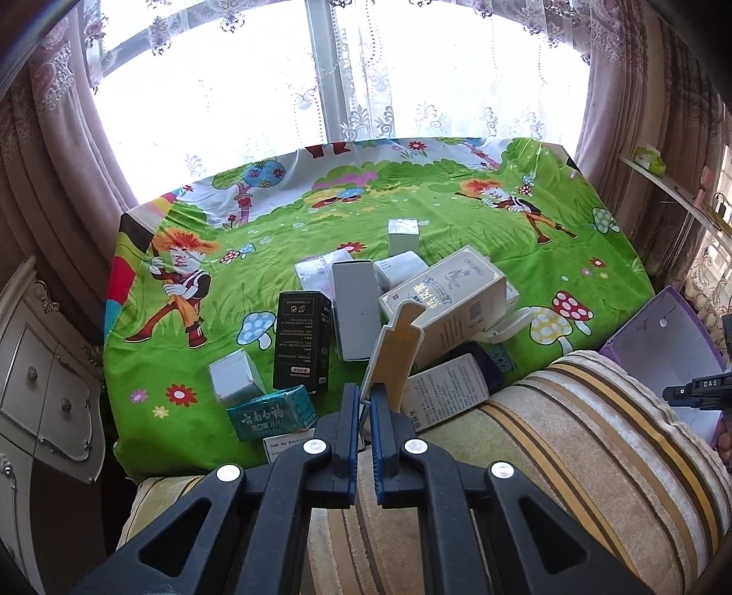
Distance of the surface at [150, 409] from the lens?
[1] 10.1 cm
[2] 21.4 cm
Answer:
2
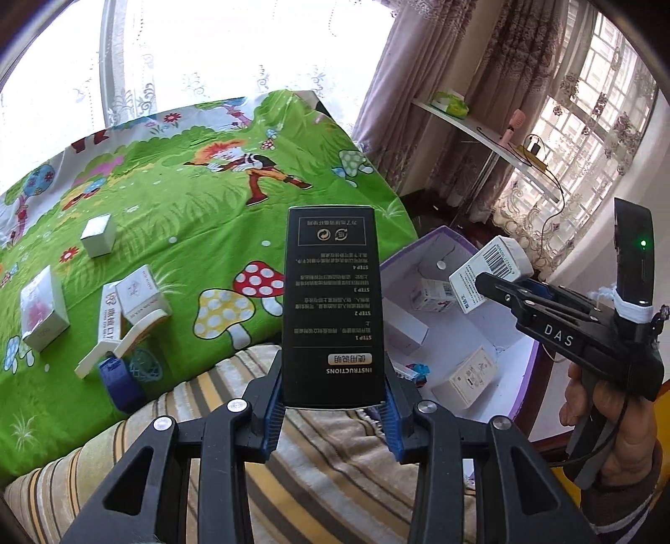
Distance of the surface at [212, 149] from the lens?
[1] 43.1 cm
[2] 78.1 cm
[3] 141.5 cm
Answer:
1
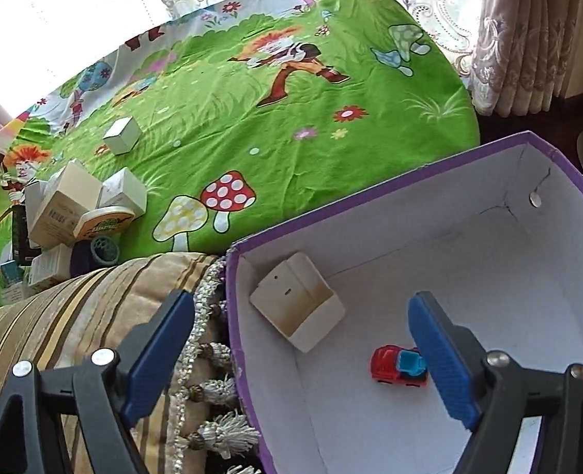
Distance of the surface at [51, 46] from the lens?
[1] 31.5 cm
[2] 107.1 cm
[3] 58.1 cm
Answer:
3
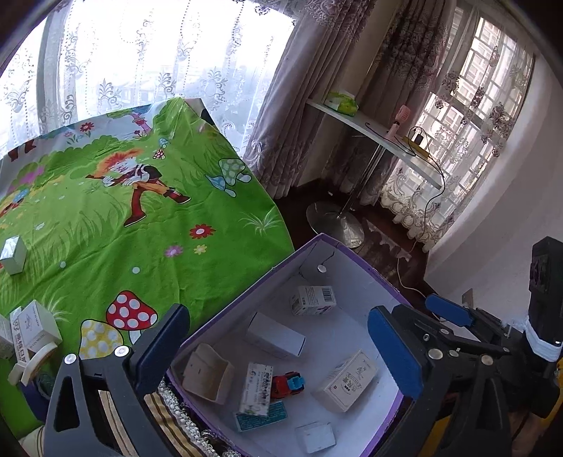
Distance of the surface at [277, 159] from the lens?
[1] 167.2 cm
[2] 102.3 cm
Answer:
2
